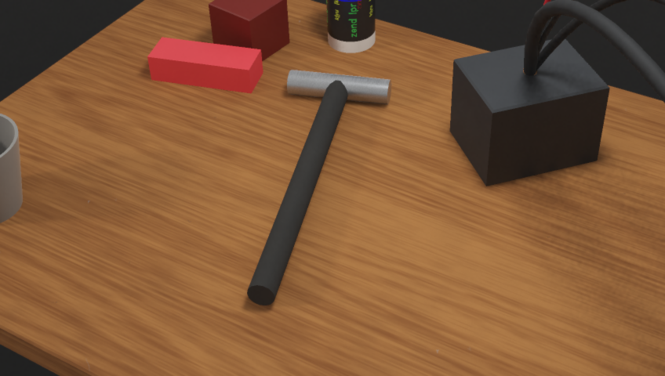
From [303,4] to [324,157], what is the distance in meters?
0.326

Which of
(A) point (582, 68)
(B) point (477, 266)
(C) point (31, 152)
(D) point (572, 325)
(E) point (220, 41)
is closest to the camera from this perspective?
(D) point (572, 325)

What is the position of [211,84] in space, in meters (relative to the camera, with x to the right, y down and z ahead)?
(-0.134, -0.115, 1.132)

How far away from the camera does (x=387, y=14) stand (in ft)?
8.259

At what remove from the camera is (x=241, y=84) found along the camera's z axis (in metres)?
1.121

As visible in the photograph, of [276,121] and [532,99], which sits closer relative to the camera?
[532,99]

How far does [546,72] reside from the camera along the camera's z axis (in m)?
0.977

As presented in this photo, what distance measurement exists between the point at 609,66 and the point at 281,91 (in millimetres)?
1380

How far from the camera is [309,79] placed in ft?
3.608

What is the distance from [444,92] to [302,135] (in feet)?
0.554

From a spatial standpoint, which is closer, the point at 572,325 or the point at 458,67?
the point at 572,325

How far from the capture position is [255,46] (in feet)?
3.772

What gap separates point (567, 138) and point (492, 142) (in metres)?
0.080

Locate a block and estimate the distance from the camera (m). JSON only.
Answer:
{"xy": [250, 24], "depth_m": 1.127}

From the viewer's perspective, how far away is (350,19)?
45.36 inches

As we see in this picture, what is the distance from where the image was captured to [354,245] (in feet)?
3.072

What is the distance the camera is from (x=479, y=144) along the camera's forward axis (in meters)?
0.983

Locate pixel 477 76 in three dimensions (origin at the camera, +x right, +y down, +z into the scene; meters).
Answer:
(0.138, -0.107, 0.975)
